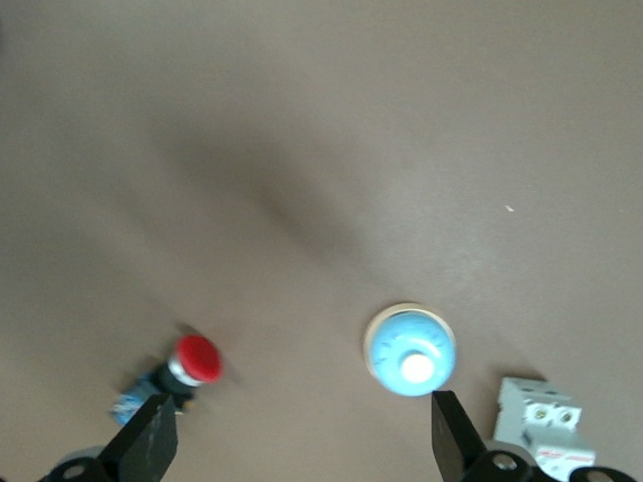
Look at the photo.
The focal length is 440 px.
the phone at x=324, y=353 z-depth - No phone in this image
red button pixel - x=186, y=362
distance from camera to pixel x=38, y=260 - 0.32 m
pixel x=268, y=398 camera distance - 0.33 m
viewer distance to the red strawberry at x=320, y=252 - Not in frame
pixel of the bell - x=409, y=352
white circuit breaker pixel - x=543, y=421
